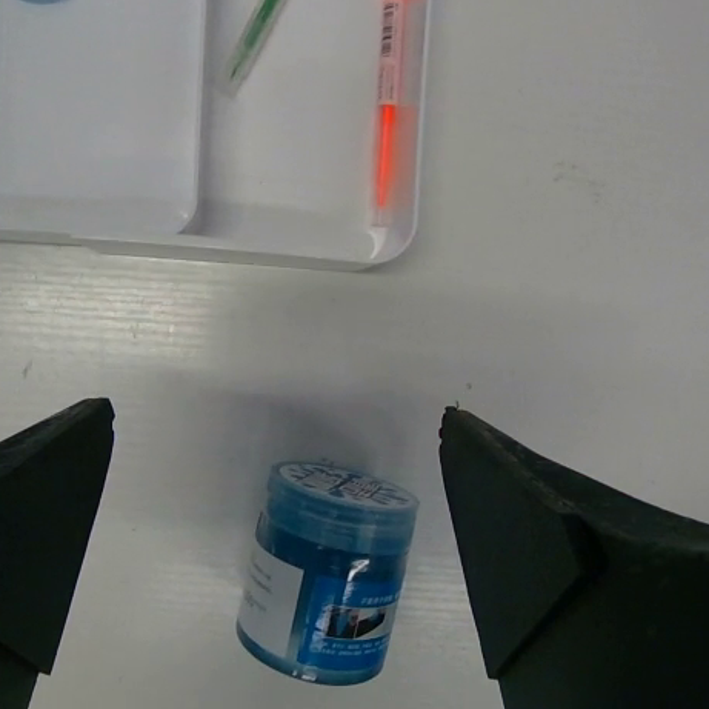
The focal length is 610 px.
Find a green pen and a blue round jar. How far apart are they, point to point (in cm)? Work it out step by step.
Green pen: at (262, 29), depth ≈ 27.1 cm
Blue round jar: at (328, 591), depth ≈ 22.4 cm
Offset across the image ≈ 23.6 cm
Depth offset = 27.1 - 22.4 = 4.7 cm
Total distance = √(offset across the image² + depth offset²) = √(23.6² + 4.7²) = 24.1 cm
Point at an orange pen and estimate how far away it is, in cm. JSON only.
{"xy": [391, 99], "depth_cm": 27.3}
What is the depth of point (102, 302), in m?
0.27
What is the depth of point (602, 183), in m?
0.30
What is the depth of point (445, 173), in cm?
28.7
